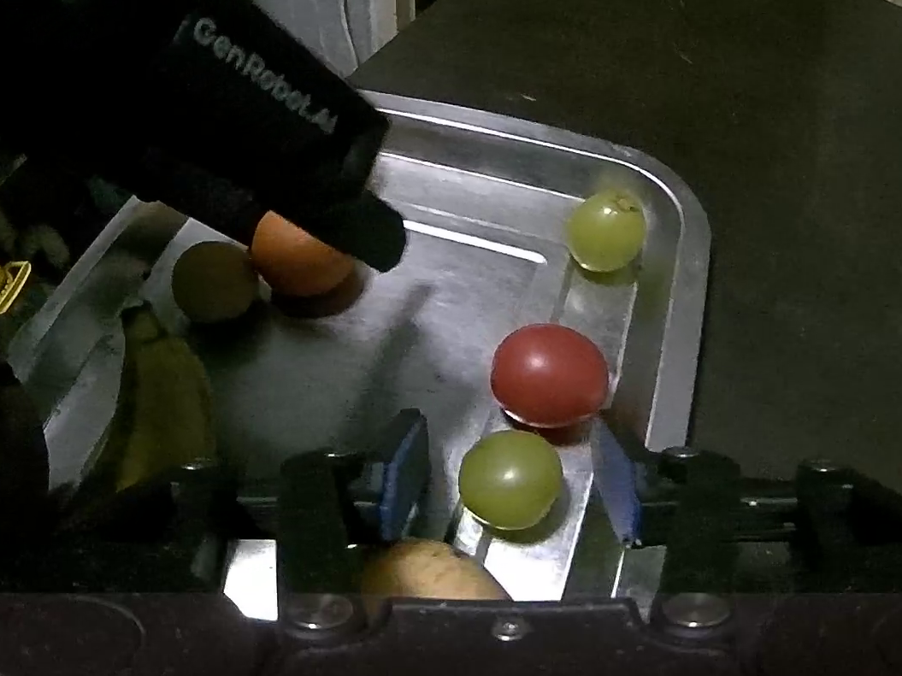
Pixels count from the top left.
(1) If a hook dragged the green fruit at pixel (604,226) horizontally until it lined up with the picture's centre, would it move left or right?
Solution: left
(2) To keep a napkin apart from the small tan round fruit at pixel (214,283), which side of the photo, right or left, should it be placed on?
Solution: right
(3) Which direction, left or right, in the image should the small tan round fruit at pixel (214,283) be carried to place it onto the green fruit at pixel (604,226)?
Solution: right
